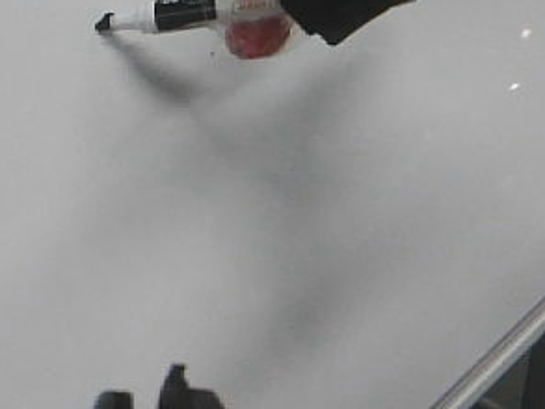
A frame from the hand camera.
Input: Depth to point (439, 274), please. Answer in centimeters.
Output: 53.4 cm.
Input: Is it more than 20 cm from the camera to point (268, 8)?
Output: Yes.
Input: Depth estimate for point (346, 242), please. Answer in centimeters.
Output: 49.4 cm.
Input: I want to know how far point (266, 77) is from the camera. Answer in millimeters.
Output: 472 mm.
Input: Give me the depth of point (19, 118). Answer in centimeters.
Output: 39.1 cm.
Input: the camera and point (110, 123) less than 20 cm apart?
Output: No.
